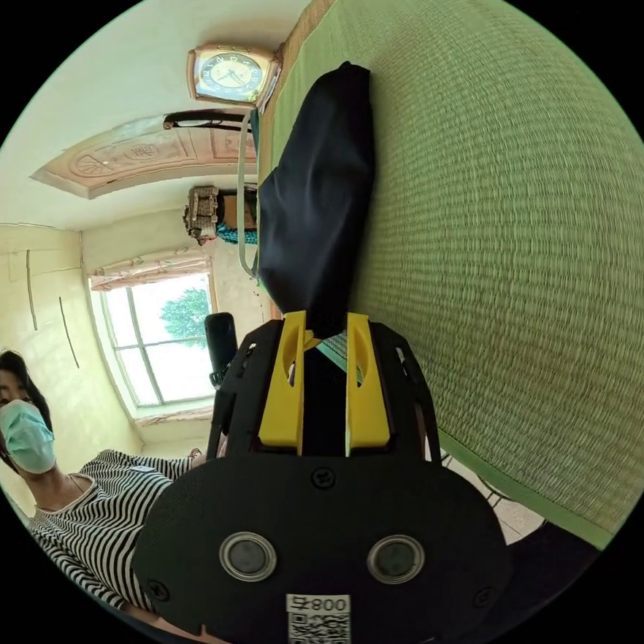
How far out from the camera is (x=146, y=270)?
2.22 meters

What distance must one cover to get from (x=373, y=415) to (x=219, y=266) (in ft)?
10.31

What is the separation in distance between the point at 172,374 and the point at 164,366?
0.22 m

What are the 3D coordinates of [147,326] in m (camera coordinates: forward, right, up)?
(2.687, -2.903, -0.080)

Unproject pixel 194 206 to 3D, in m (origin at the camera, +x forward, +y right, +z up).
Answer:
(1.680, -1.320, 1.191)

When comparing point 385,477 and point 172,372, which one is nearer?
point 385,477

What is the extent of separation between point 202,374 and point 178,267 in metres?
1.99

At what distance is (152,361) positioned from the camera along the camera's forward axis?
9.462 ft

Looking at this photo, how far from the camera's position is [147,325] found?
2681 mm

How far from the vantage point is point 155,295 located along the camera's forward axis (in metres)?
2.57

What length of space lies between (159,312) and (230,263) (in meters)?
1.46

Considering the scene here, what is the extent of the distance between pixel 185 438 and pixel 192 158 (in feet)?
14.75

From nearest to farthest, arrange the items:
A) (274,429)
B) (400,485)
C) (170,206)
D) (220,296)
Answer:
(400,485) → (274,429) → (170,206) → (220,296)

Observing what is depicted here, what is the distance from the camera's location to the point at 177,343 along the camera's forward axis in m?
2.99

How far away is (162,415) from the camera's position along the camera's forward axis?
2945 millimetres

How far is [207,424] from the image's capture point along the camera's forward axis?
3.26 metres

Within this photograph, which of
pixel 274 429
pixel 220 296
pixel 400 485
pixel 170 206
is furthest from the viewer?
pixel 220 296

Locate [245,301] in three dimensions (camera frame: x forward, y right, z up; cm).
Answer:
(305.4, -119.0, 32.4)

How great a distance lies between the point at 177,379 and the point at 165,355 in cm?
52.0

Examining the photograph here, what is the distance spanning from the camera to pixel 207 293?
9.417ft

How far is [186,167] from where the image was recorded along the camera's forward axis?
1.33 m

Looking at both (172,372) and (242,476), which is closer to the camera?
(242,476)

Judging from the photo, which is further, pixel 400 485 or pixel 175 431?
pixel 175 431
